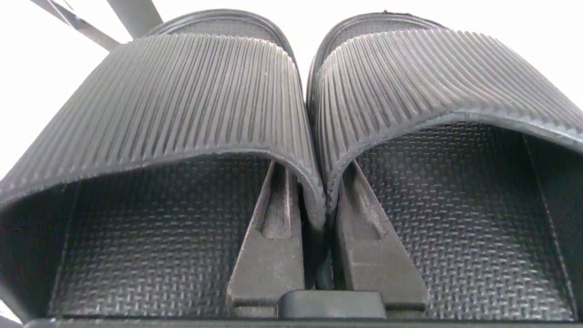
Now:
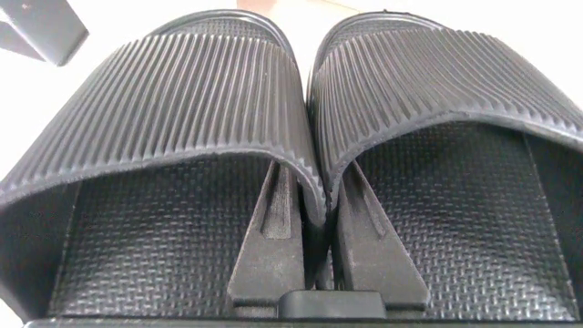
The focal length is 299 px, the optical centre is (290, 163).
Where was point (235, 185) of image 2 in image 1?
moved
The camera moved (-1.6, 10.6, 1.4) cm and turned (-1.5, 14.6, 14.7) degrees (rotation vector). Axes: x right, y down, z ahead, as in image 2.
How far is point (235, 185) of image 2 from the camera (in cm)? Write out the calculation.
In image 1: it moved, so can't triangulate
Estimated depth ≈ 14.2 cm
